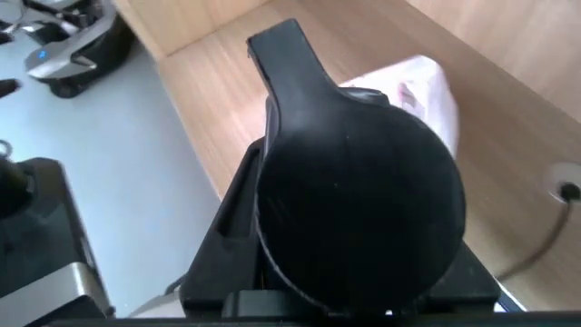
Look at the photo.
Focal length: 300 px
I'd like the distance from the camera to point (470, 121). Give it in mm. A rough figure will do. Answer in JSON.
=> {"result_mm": 440}
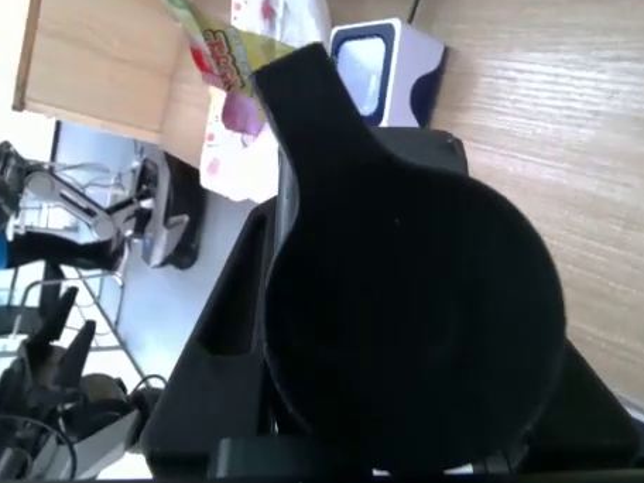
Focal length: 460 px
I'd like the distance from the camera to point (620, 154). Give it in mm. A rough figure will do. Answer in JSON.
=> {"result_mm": 325}
